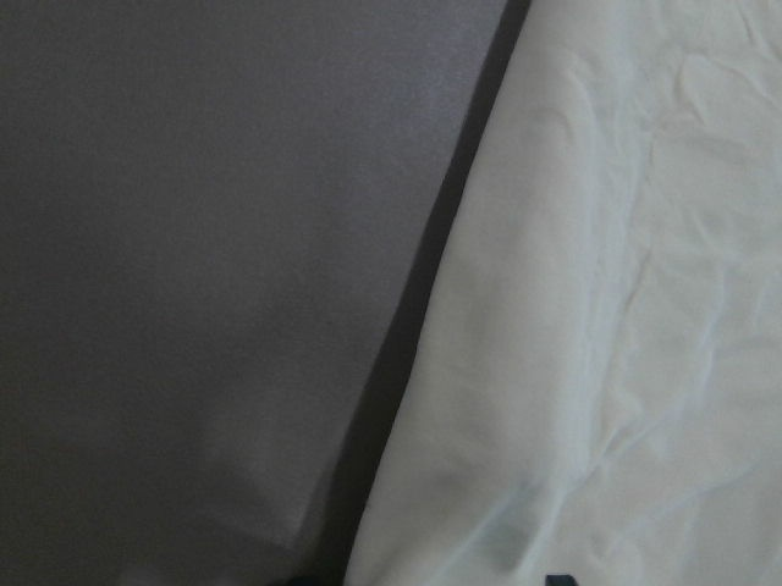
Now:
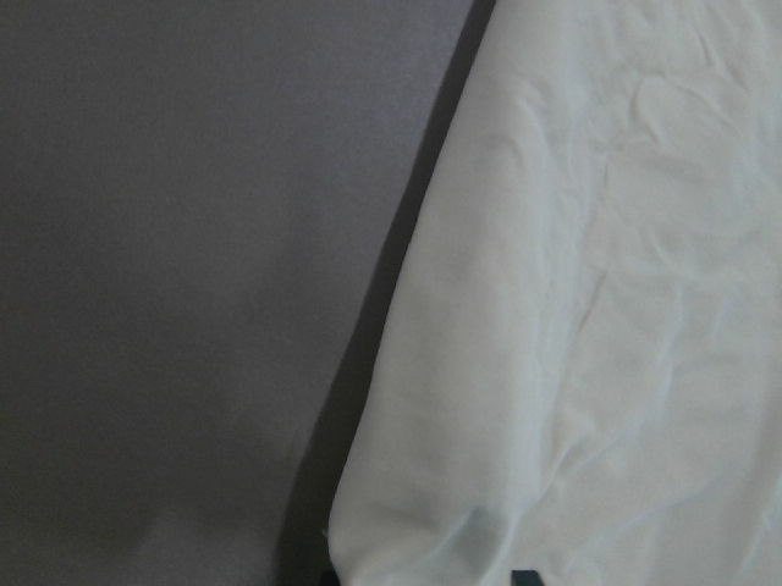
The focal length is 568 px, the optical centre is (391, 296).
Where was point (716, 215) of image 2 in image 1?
[758, 196]
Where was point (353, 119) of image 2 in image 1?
[399, 92]
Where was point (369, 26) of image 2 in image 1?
out of view
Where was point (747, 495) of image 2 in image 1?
out of view
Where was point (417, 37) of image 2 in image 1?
[461, 10]
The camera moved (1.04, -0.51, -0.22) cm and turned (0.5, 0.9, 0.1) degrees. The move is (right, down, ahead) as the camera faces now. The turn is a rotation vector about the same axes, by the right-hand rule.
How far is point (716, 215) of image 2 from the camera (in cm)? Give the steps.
Same point in image 1: (758, 196)
Lens distortion: small
Without the rotation = (758, 196) rotated by (-0.5, -0.9, -0.1) degrees = (745, 201)
Shift in x = 745 - 716 = 29 px
Pixels from centre = 745 - 391 = 354 px
Depth = (focal length · move right - pixels from centre · move ahead) / shift = (568 · 1.04 - 354 · (-0.22)) / 29 = (590.72 - (-77.88)) / 29 = 668.6 / 29 = 23.1 cm
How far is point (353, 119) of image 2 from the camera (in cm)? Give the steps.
Same point in image 1: (399, 92)
Lens distortion: small
Without the rotation = (399, 92) rotated by (-0.5, -0.9, -0.1) degrees = (390, 98)
Shift in x = 390 - 353 = 37 px
Pixels from centre = 390 - 391 = -1 px
Depth = (focal length · move right - pixels from centre · move ahead) / shift = (568 · 1.04 - (-1) · (-0.22)) / 37 = (590.72 - 0.22) / 37 = 590.5 / 37 = 16.0 cm
